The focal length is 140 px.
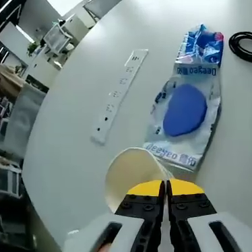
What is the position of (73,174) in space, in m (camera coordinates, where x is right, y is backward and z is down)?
(-0.155, -0.370, 0.133)

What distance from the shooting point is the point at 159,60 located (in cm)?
33.6

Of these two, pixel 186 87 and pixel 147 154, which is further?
pixel 186 87

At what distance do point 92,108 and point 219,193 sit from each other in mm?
374

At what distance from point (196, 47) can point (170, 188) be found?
0.931 feet

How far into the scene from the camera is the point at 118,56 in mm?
444

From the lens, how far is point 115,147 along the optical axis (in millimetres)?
316

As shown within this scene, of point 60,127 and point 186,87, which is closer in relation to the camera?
point 186,87

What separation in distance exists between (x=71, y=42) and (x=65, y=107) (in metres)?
3.052

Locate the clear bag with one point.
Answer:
(183, 118)

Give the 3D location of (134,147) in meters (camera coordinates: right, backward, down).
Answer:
(0.016, -0.290, 0.043)

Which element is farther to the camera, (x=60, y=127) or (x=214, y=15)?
(x=60, y=127)

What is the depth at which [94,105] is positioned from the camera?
0.409m

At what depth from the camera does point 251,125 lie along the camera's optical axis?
0.563 ft

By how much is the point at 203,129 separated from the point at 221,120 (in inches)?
1.60

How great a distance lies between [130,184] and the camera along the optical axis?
0.137 m

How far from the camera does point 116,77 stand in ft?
1.326

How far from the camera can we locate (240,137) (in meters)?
0.179
